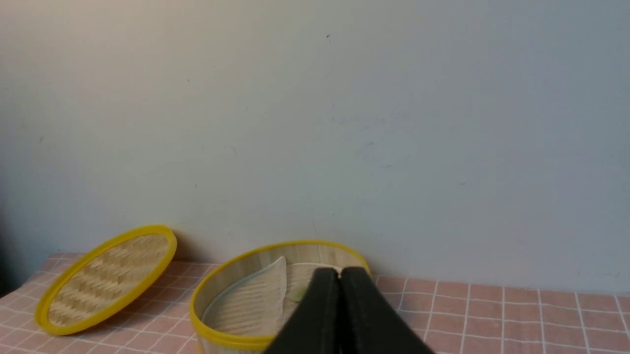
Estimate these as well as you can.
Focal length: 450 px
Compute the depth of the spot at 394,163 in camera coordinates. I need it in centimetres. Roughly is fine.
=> 68 cm.
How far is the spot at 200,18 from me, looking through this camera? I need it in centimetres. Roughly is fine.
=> 71 cm.
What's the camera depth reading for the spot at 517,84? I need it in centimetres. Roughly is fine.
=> 58 cm.
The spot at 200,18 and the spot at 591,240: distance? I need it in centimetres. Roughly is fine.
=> 67 cm.
